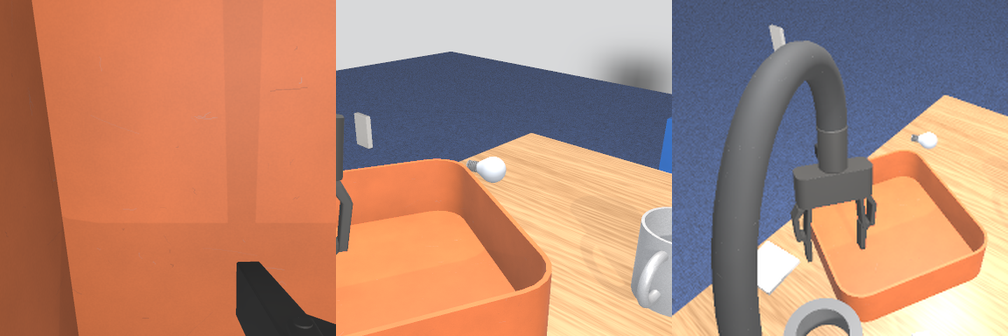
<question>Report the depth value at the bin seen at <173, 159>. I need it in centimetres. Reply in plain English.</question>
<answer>In this image, the depth of the bin seen at <173, 159> is roughly 15.3 cm.</answer>
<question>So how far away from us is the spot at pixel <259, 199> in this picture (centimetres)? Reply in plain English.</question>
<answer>By my estimate, the spot at pixel <259, 199> is 15.6 cm from the camera.</answer>
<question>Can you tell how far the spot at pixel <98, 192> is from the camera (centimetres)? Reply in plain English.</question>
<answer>By my estimate, the spot at pixel <98, 192> is 16.0 cm from the camera.</answer>
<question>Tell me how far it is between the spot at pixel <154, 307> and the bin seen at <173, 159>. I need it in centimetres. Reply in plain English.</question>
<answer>The estimated distance from the bin seen at <173, 159> to the spot at pixel <154, 307> is 6.4 cm.</answer>
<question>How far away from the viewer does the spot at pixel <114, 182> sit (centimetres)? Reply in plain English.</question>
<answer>By my estimate, the spot at pixel <114, 182> is 15.8 cm from the camera.</answer>
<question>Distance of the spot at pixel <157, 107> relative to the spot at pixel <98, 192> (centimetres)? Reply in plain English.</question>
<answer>The 3D distance between the spot at pixel <98, 192> and the spot at pixel <157, 107> comes to 3.9 cm.</answer>
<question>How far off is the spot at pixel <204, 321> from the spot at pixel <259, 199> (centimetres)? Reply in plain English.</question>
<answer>As the crow flies, the spot at pixel <259, 199> to the spot at pixel <204, 321> is 5.8 cm.</answer>
